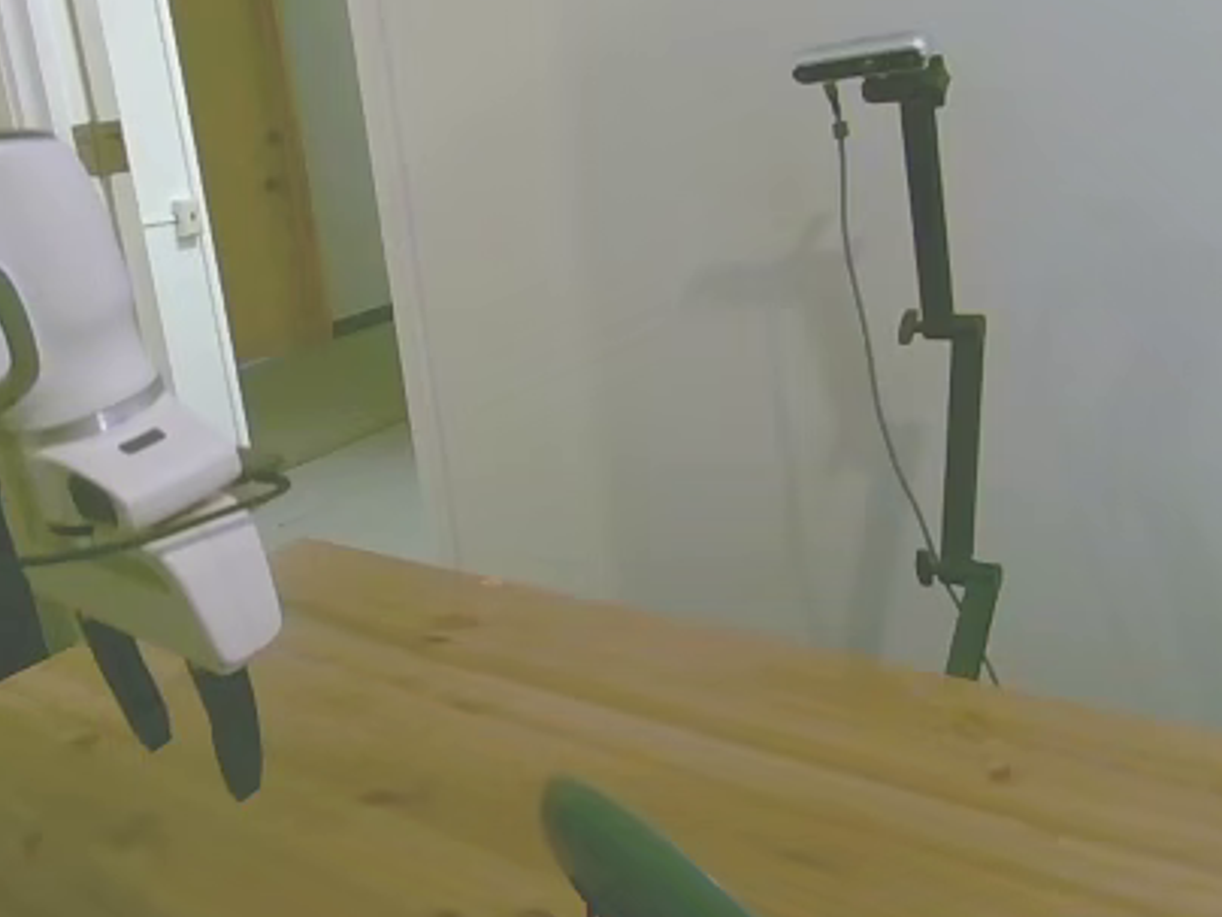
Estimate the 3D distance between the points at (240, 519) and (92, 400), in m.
0.088
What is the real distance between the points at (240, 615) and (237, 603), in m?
0.006
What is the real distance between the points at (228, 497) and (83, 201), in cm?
15.3
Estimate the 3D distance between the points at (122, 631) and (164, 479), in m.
0.171
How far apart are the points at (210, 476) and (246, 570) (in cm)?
4.8
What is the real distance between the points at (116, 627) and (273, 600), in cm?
14.7
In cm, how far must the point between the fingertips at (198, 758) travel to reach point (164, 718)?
4.2
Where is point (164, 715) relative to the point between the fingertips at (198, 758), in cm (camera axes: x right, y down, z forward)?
-2.6, -1.6, 2.8
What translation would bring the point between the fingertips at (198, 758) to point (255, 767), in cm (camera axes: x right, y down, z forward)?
3.8, -0.4, -3.1
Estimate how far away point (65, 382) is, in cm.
54.8
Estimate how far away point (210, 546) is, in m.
0.549
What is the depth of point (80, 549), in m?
0.626
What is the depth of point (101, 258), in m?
0.552
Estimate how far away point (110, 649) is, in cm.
66.8
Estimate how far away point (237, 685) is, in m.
0.613
